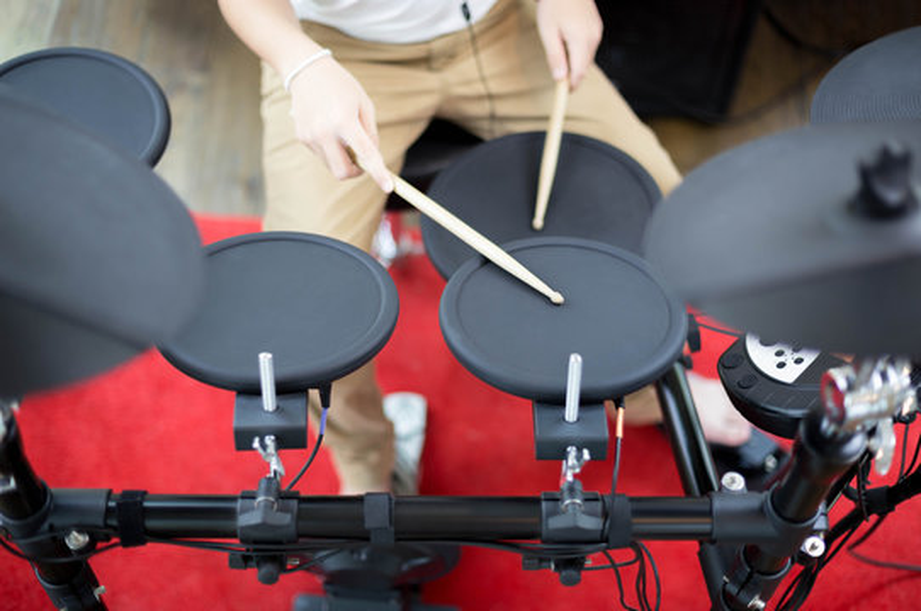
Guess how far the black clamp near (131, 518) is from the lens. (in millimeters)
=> 1252
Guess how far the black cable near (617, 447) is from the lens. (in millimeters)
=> 1233
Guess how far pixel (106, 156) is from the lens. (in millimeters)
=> 1055
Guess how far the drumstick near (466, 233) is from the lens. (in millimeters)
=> 1260
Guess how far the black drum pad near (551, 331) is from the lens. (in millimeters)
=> 1213
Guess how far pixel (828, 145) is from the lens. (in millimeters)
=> 1071
